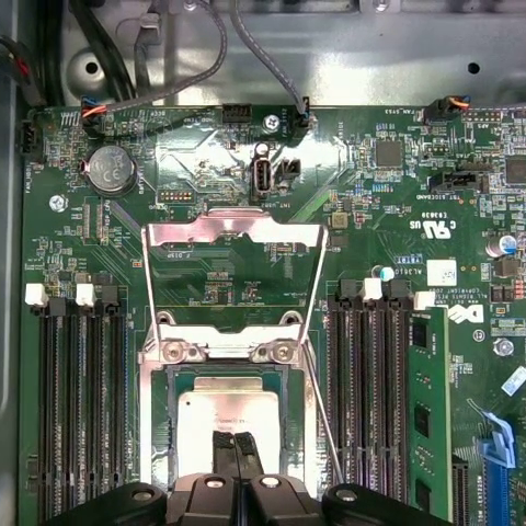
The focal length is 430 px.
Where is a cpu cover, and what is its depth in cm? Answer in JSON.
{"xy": [232, 228], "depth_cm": 14.0}
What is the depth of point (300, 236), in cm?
14.3
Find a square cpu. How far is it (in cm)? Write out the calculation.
Position in the image: (227, 409)
Endpoints: (176, 426), (279, 426)
Size in pixels = 279 - 176 = 103 px
Real size ≈ 4.3 cm
Depth = focal length × real size / size in pixels = 430 × 4.3 / 103 = 18.0 cm
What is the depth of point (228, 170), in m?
0.192
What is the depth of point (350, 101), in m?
0.208
